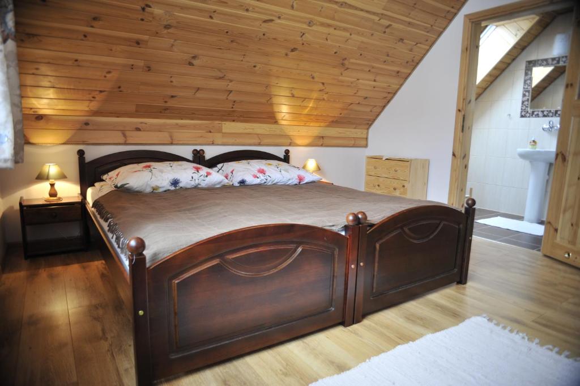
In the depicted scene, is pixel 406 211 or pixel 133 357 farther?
pixel 406 211

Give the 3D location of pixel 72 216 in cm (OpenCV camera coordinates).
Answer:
(-174, 19, 296)

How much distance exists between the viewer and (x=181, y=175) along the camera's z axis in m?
3.02

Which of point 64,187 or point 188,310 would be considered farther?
point 64,187

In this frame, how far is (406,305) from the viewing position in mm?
2268

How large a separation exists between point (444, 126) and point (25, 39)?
3.78 meters

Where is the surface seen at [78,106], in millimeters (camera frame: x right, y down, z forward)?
(-1730, -709, 3023)

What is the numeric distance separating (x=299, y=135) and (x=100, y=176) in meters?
2.20

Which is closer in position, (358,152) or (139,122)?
(139,122)

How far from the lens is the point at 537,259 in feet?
10.5

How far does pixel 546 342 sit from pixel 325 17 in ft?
8.98

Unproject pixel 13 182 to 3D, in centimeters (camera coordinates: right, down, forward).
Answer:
(-223, -9, 299)

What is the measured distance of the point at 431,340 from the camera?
1858mm

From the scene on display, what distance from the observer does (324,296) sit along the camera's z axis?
1887 millimetres

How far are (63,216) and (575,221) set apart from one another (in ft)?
13.6

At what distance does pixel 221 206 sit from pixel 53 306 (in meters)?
1.11

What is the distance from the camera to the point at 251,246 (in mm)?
1613

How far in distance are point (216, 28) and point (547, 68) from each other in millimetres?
4065

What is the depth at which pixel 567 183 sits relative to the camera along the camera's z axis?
3078 millimetres

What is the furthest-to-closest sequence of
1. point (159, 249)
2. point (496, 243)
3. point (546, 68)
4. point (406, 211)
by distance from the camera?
point (546, 68), point (496, 243), point (406, 211), point (159, 249)

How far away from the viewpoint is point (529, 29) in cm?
444

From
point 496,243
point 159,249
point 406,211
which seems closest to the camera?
point 159,249

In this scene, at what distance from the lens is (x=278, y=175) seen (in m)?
3.45
